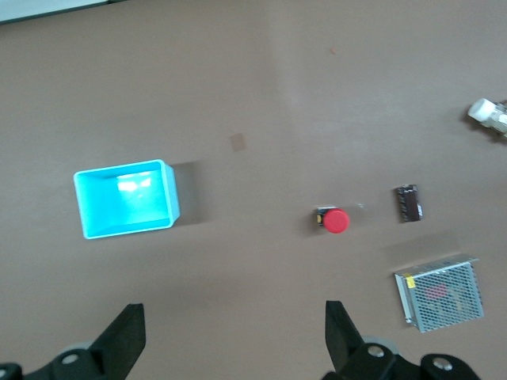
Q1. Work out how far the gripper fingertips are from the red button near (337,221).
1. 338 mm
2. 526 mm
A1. 1

